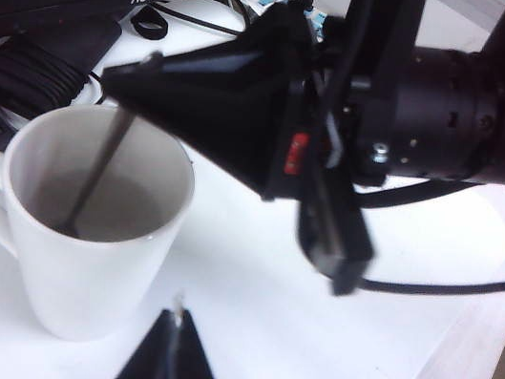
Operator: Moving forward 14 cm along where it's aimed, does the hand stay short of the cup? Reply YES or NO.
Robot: NO
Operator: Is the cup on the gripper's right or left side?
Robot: Left.
